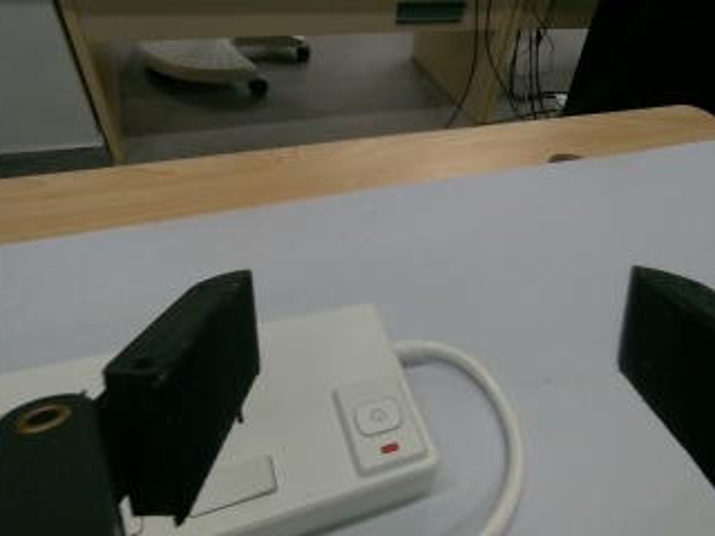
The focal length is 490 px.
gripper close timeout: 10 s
distance from camera to the surface at (124, 320)? Answer: 25.3 centimetres
Tell which is farther away: the surface at (224, 166) or the white power strip at (327, 429). Answer: the surface at (224, 166)
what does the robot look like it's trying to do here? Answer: probably reaching for the power strip or its switch
i need the depth for the surface at (434, 27) Answer: 135.0 centimetres
What distance separates the surface at (546, 338) from the camera? Answer: 26.2 centimetres
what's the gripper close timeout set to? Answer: The gripper close timeout is 10 s.
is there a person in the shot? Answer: no, nobody in view
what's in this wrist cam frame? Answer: Two black gripper fingers over a white power strip with a cord on a light-coloured tabletop, with another desk, some cables and a wheeled base in the background.
